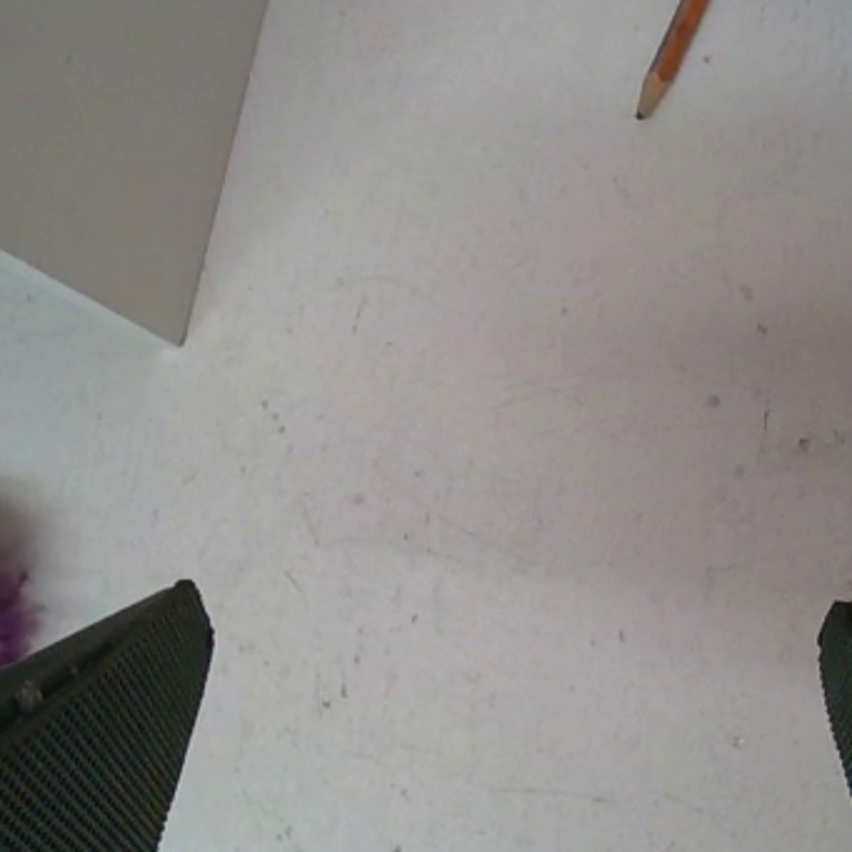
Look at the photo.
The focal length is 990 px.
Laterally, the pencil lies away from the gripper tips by 48 mm to the right.
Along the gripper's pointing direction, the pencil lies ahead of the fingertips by 205 mm.
